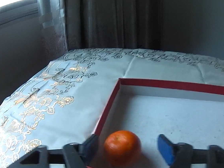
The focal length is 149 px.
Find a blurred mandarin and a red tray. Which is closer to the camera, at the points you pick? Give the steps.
Blurred mandarin: at (122, 146), depth ≈ 15.6 cm
Red tray: at (184, 85), depth ≈ 26.7 cm
Compare the depths: 15.6 < 26.7
Answer: blurred mandarin
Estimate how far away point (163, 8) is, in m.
1.005
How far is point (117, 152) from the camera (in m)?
0.153
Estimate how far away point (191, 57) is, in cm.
46.9
